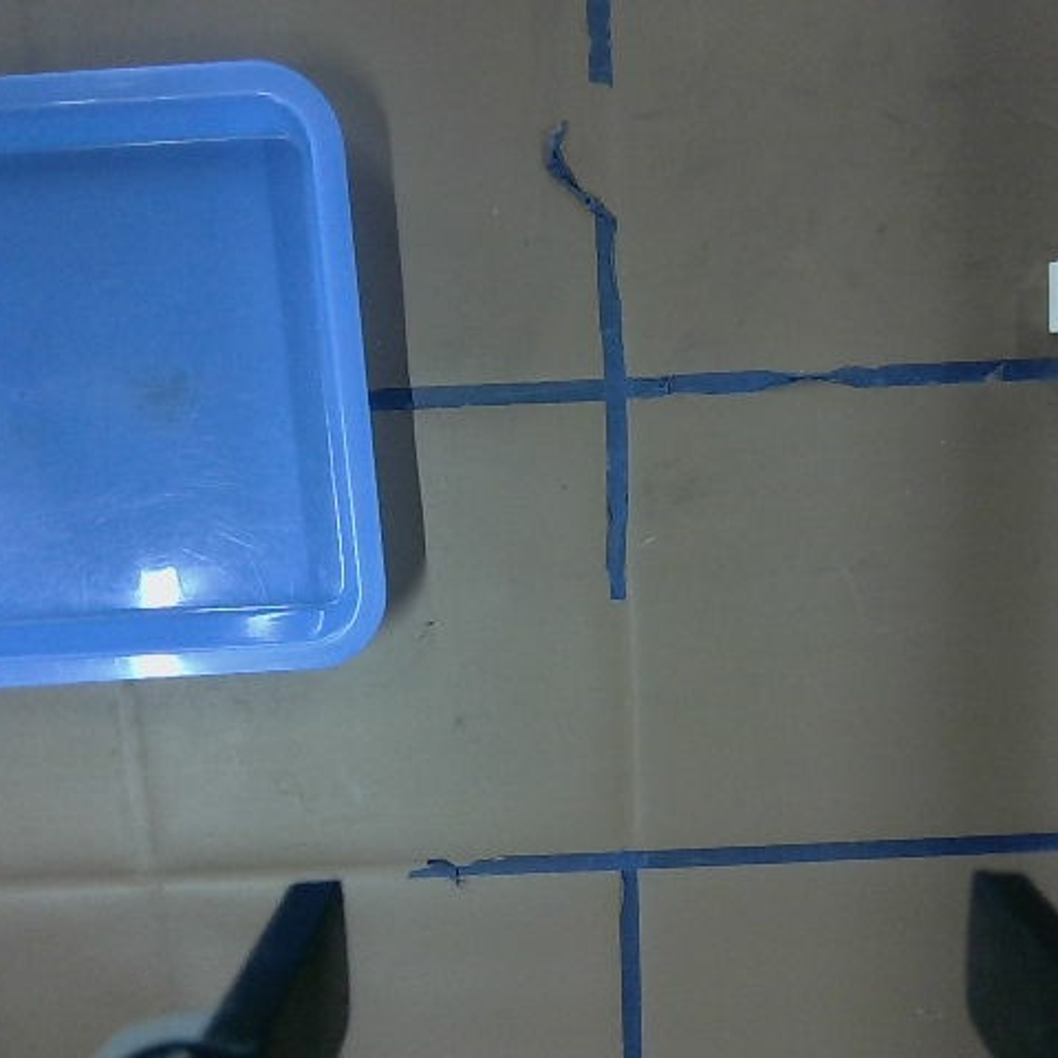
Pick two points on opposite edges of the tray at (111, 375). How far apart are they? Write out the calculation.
Physical span ≈ 26.5 cm
Opposite edges: (92, 71), (128, 679)
Apparent span = √((128 - 92)² + (679 - 71)²) = 609 px
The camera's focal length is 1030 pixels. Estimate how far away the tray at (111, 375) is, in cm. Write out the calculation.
Distance from the camera = focal length × physical span / apparent span = 1030 × 26.5 / 609 = 44.8 cm
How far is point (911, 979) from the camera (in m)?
0.540
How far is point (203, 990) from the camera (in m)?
0.539
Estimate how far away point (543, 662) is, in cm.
50.5
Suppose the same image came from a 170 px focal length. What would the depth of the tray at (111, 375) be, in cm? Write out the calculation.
Distance from the camera = focal length × physical span / apparent span = 170 × 26.5 / 609 = 7.4 cm
